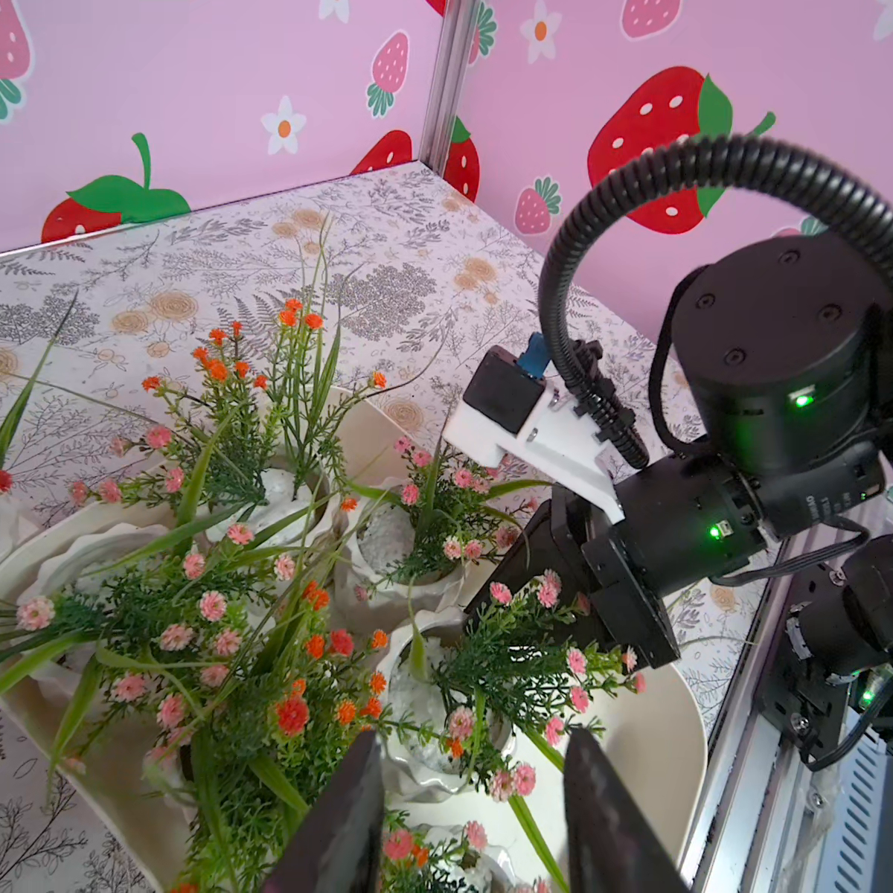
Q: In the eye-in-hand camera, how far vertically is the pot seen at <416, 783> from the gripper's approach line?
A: 122 millimetres down
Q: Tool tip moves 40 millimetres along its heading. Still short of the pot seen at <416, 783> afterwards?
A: Yes
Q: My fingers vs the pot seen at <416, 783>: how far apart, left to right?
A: 27 millimetres left
